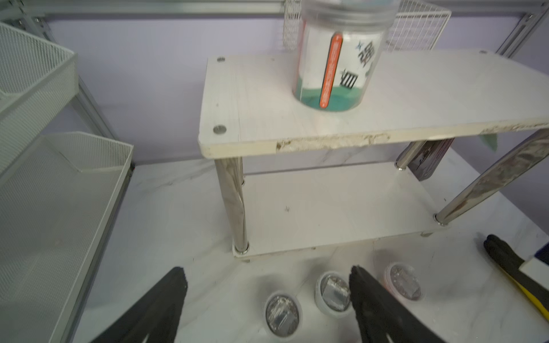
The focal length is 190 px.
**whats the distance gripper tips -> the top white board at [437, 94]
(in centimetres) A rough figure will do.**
approximately 29 cm

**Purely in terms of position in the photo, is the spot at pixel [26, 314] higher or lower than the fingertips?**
lower

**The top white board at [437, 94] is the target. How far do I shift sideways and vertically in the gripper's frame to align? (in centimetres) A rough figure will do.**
21 cm to the right; 6 cm up

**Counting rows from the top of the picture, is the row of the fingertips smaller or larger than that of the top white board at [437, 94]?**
larger

